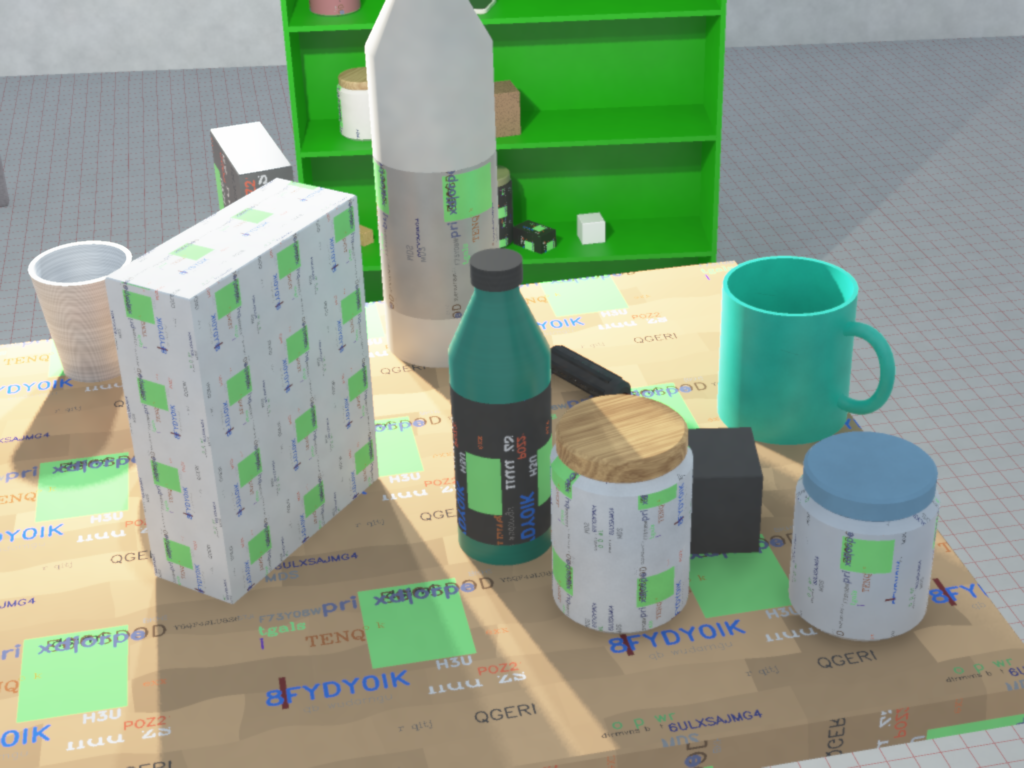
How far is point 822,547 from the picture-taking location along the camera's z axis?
888mm

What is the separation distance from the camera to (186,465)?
36.21 inches

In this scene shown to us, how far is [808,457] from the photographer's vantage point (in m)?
0.90

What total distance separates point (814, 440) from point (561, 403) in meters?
0.18

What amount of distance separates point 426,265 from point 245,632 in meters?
0.33

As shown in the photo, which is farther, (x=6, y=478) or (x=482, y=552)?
(x=6, y=478)

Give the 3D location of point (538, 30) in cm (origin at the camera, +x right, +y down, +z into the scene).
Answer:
(4.6, -61.8, 282.8)

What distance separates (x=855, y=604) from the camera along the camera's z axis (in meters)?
0.89

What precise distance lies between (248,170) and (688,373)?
35.1 centimetres

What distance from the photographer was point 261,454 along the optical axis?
3.105ft

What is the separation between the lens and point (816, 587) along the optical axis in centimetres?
90.3

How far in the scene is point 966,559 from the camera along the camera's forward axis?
2453mm

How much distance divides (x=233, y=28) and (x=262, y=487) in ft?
12.21

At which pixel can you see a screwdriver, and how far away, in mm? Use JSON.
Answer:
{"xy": [586, 373], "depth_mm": 1149}

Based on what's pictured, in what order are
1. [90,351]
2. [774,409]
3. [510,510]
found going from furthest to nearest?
[90,351] > [774,409] > [510,510]

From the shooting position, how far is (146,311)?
0.88m

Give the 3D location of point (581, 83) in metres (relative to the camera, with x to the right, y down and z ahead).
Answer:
(0.124, -0.535, 2.880)

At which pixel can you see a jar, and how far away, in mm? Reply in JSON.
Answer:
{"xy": [864, 535], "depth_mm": 870}

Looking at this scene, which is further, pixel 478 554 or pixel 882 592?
pixel 478 554
